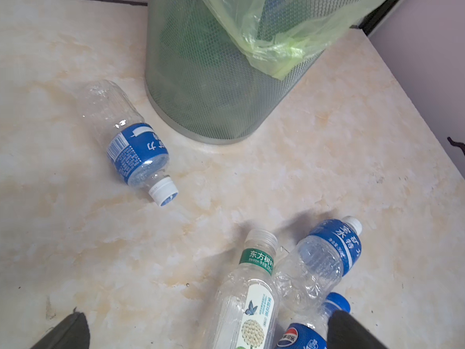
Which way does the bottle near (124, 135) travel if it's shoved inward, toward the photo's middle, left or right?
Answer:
Right.
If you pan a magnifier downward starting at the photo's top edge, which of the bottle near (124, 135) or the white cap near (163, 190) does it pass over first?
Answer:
The bottle.
